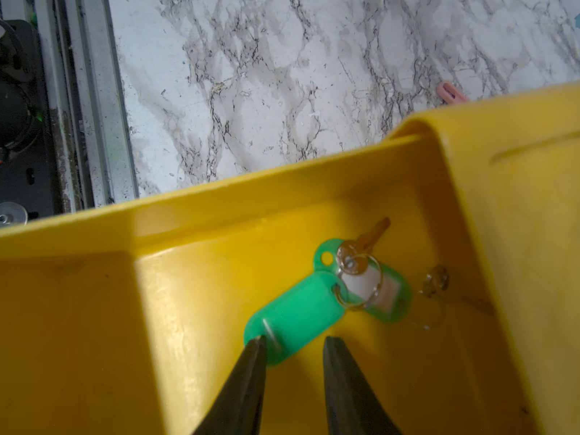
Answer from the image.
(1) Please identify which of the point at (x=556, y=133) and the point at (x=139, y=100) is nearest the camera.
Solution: The point at (x=556, y=133).
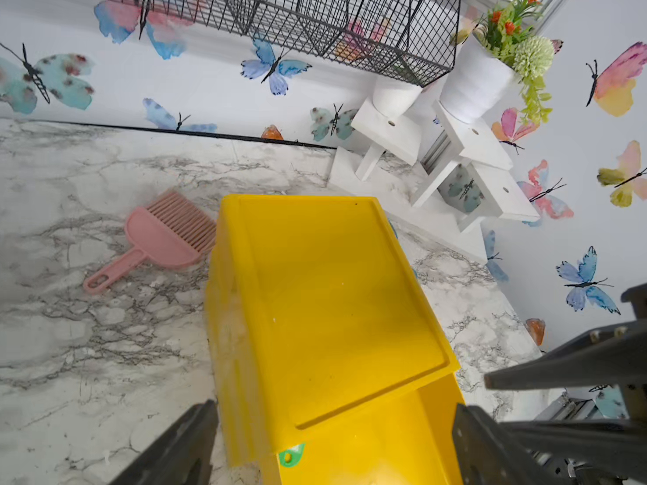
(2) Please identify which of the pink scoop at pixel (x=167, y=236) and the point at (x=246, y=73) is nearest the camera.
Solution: The pink scoop at pixel (x=167, y=236).
